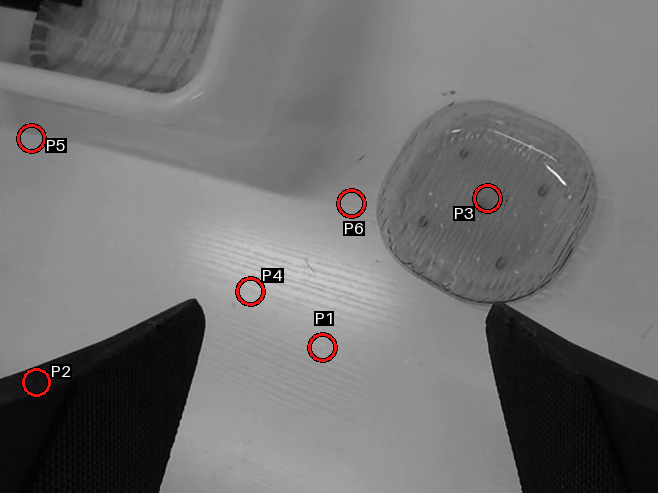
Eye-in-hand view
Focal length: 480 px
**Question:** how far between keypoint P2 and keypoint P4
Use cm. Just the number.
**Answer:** 31.4

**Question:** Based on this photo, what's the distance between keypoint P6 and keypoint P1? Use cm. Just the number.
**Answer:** 11.5

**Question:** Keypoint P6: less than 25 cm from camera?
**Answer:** Nope

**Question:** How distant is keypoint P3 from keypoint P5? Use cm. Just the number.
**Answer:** 45.6

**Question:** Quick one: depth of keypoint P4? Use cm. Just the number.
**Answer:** 40.0

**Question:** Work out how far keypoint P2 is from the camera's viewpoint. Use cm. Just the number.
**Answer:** 8.7

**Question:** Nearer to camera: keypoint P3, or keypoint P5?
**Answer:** keypoint P3

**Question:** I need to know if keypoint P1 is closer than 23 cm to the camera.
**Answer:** Nope

